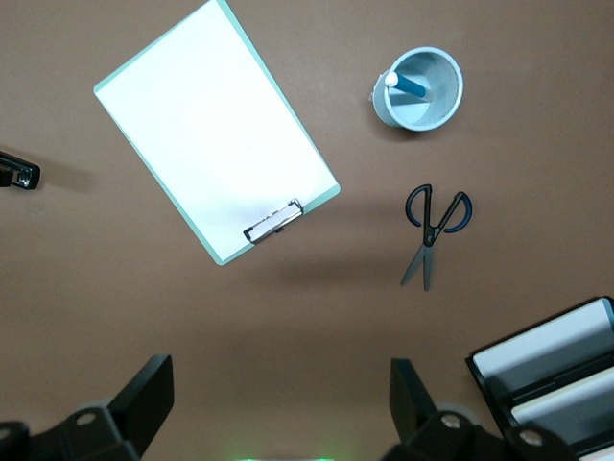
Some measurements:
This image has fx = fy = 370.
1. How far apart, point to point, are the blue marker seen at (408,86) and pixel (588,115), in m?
0.283
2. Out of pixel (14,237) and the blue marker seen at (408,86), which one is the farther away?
pixel (14,237)
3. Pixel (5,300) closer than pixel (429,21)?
No
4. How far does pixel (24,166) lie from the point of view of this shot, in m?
0.532
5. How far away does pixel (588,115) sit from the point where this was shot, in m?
0.513
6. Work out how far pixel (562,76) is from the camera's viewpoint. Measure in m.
0.501
